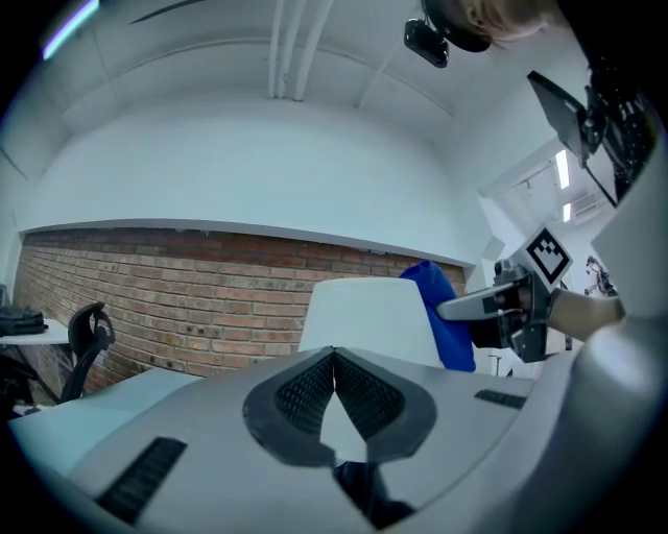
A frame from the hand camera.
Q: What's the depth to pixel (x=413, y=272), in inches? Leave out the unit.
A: 8.4
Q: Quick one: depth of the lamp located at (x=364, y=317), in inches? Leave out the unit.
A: 5.7
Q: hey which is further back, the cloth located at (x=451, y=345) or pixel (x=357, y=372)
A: cloth located at (x=451, y=345)
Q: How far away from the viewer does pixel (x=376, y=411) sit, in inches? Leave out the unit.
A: 2.5
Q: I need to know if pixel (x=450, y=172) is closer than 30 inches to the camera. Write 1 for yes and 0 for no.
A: 0
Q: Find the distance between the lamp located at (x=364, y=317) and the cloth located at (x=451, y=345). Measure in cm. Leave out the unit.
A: 13.4
